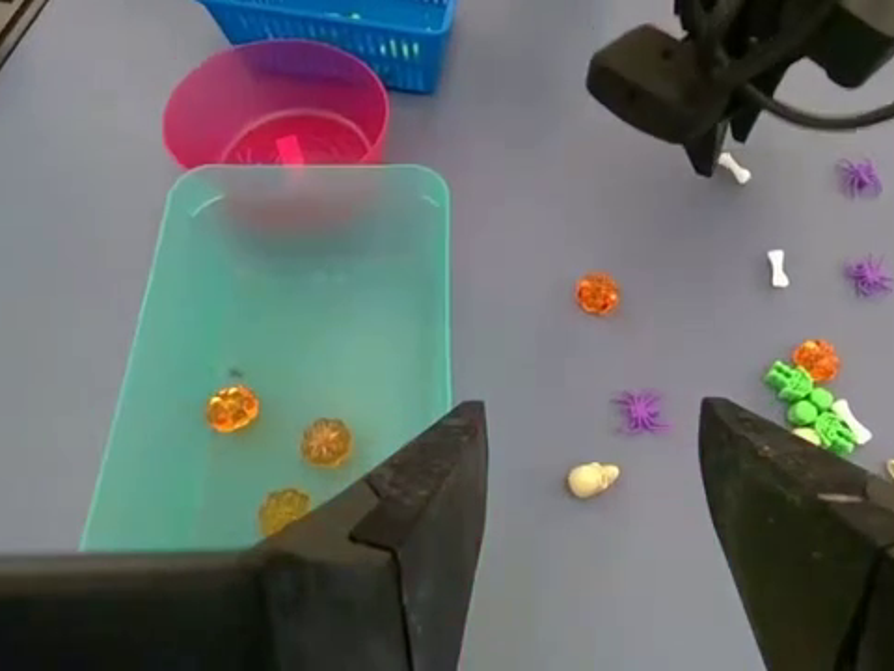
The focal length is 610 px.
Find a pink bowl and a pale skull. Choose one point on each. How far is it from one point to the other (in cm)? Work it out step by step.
Pink bowl: pixel (276, 109), depth ≈ 38.1 cm
Pale skull: pixel (589, 483), depth ≈ 28.4 cm
Difference across the image ≈ 28.4 cm
Depth difference = 38.1 − 28.4 = 9.7 cm
Straight-line distance = √(difference across the image² + depth difference²) = √(28.4² + 9.7²) = 30.0 cm
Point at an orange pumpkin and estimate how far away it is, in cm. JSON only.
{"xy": [595, 295], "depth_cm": 34.0}
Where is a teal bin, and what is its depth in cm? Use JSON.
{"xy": [164, 468], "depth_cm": 25.5}
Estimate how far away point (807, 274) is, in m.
0.37
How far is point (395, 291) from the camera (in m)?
0.34
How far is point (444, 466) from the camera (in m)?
0.08
